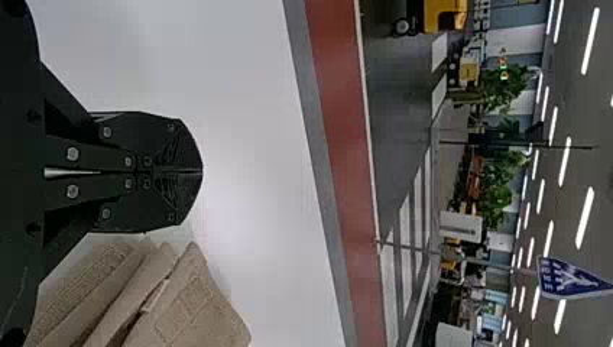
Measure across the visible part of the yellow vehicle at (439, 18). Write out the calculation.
Physical size: about 69.4 cm
Opposite edges: (401, 18), (466, 18)
Size in pixels = 466 - 401 = 65 px
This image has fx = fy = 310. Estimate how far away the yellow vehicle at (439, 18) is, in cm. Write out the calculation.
Distance from the camera = focal length * physical size / size in pixels = 310 * 69.4 / 65 = 331.0 cm
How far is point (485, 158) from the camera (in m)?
11.679
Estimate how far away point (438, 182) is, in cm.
730.9
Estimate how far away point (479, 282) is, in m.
9.065
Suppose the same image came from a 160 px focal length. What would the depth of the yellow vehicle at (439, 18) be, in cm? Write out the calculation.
Distance from the camera = focal length * physical size / size in pixels = 160 * 69.4 / 65 = 170.8 cm
